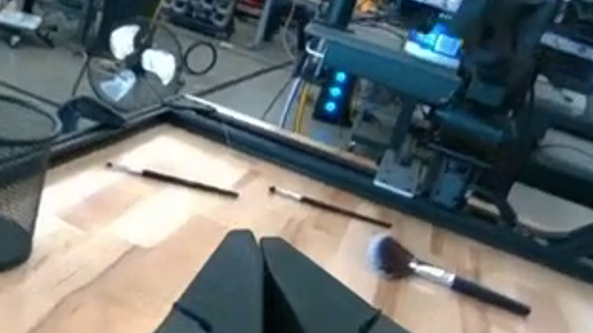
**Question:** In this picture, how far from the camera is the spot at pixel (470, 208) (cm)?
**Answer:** About 59.9 centimetres

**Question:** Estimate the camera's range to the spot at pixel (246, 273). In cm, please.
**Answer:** About 8.8 centimetres

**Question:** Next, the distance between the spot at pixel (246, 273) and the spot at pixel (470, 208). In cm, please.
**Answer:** About 53.8 centimetres

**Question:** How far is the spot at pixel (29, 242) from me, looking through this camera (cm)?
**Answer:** About 33.0 centimetres

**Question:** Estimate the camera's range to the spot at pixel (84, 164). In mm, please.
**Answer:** About 445 millimetres

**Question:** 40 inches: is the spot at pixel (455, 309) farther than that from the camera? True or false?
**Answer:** False

